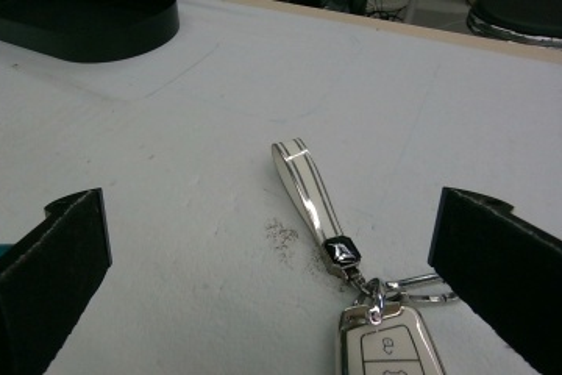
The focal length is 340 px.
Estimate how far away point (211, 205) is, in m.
0.203
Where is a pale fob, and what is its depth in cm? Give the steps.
Position in the image: (389, 347)
Edge pixels: (337, 339), (430, 339)
Size in pixels = 430 − 337 = 93 px
Physical size ≈ 3.5 cm
Depth = focal length × physical size ÷ size in pixels = 340 × 3.5 ÷ 93 = 12.8 cm
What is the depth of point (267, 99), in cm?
27.7
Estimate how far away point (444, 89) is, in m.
0.275
